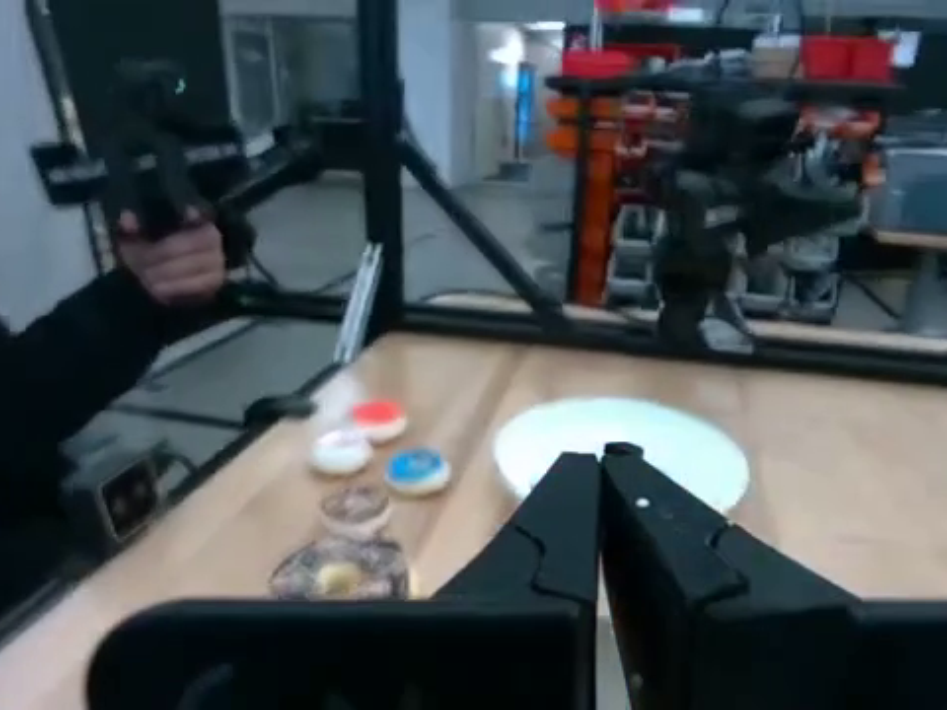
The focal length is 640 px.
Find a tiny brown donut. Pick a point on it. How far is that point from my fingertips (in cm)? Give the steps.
Where the fingertips would meet: pixel (596, 467), depth ≈ 10.9 cm
Tiny brown donut: pixel (340, 568), depth ≈ 35.6 cm
Ahead = object depth - fingertip depth = 35.6 - 10.9 = 24.7 cm
Right of the fingertips ≈ -11.9 cm
Down from the fingertips ≈ 9.9 cm
Straight-line distance = sqrt(ahead^2 + right^2 + down^2) = sqrt(24.7^2 + (-11.9)^2 + 9.9^2) = 29.1 cm
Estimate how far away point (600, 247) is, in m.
2.444
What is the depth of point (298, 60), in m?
4.369
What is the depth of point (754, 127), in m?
0.550
